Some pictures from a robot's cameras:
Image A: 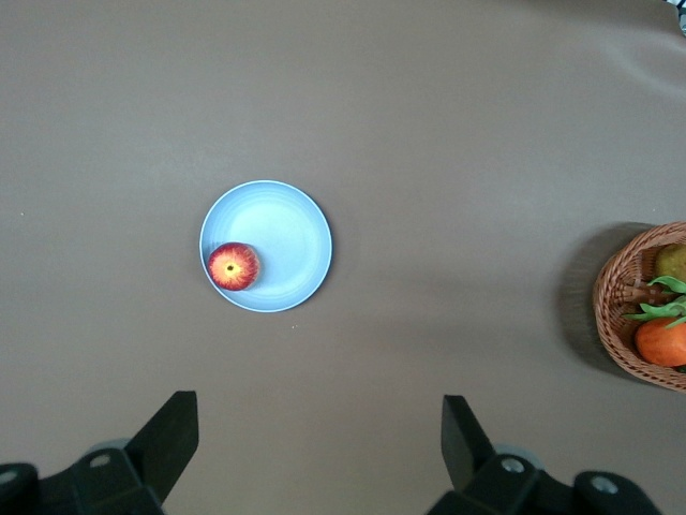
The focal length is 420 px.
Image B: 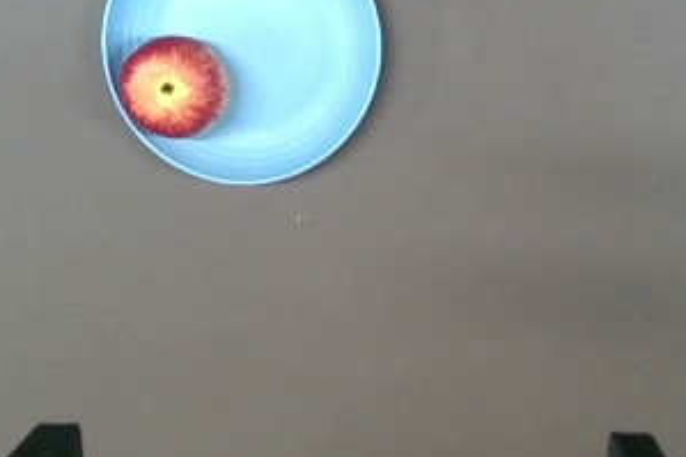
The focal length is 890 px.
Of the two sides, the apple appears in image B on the left.
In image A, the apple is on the left.
